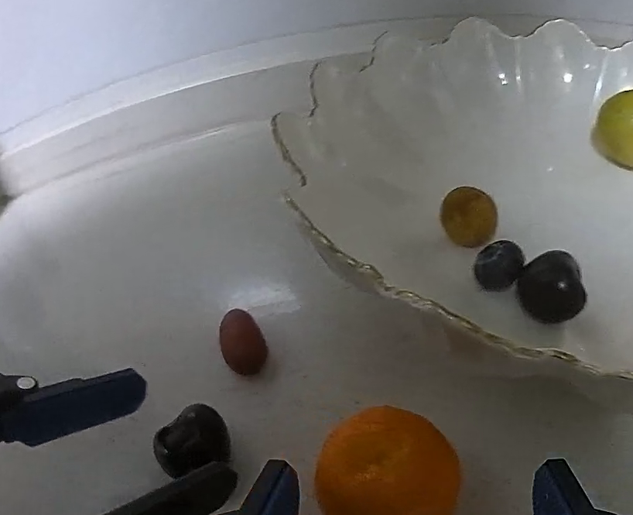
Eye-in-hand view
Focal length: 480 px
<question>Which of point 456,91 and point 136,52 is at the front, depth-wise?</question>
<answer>Point 456,91</answer>
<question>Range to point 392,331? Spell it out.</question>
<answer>Twenty centimetres</answer>
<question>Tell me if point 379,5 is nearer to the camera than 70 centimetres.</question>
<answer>Yes</answer>
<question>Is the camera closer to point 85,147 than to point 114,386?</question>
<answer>No</answer>
